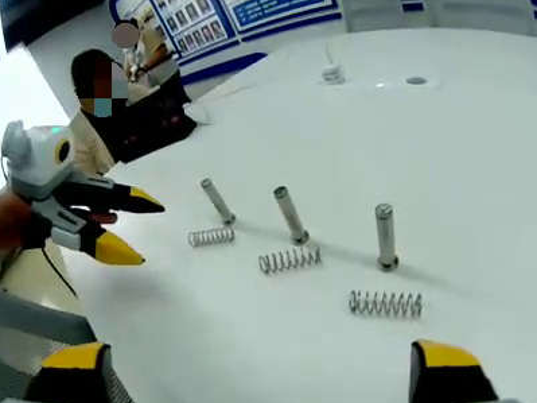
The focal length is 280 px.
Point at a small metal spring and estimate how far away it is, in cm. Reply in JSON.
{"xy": [306, 256], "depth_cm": 23.9}
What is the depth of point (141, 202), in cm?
30.8
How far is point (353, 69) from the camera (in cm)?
56.1
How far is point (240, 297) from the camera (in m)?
0.23
